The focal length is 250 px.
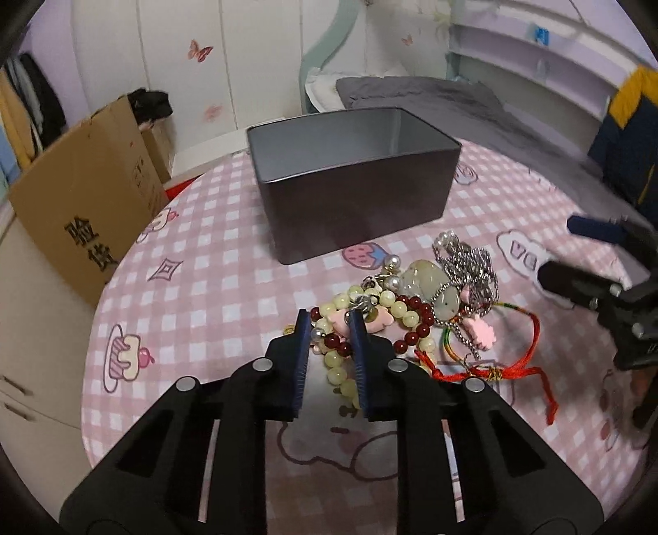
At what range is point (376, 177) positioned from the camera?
0.144 m

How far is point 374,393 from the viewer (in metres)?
0.069

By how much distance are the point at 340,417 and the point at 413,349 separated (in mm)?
54

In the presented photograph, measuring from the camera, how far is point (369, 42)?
3.508ft

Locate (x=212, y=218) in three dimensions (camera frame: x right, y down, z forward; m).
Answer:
(-0.105, -0.031, 0.207)

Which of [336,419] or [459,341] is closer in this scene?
[336,419]

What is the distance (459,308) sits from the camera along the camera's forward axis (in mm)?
140

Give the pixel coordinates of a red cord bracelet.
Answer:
(489, 371)

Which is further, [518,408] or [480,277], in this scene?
[480,277]

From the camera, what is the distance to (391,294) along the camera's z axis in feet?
0.458

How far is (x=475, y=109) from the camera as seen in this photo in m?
0.985

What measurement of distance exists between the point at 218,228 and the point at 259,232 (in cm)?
3.8

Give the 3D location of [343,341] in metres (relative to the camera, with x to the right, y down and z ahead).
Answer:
(0.006, 0.045, 0.123)

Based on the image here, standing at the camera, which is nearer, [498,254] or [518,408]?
[518,408]

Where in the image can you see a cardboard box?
[82,202]

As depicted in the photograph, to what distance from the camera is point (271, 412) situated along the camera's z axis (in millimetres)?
64

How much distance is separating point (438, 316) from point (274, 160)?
0.175 meters

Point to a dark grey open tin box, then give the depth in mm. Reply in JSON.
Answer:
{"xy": [353, 194], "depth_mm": 147}

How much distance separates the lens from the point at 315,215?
0.149 m

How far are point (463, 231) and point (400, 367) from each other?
0.152m
